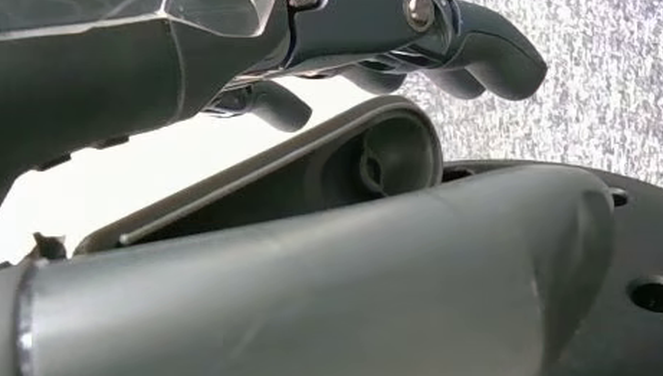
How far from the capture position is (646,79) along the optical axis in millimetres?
564

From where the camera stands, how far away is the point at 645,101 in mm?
572

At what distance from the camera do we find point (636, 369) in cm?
6.8

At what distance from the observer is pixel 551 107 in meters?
0.69

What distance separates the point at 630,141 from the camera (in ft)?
1.97
